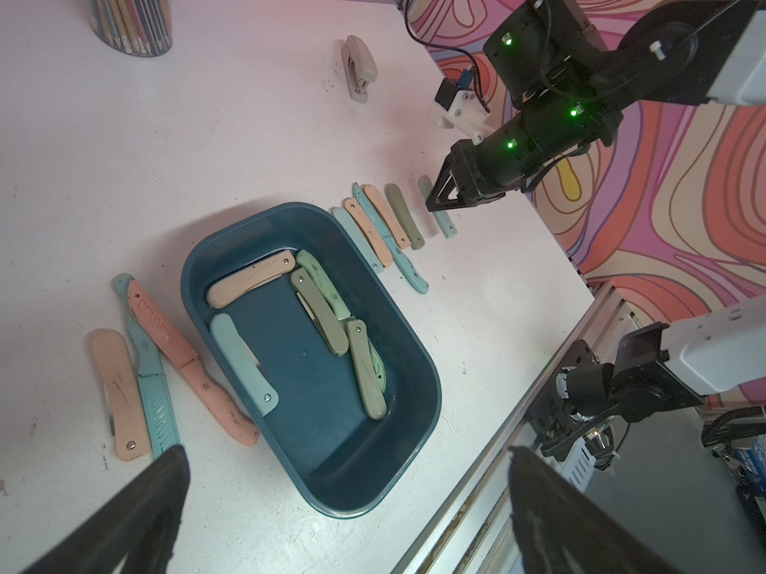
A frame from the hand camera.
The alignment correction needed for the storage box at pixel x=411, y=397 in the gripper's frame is 7 cm to the right and 16 cm down.
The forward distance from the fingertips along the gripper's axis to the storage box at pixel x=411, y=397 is 18 cm.
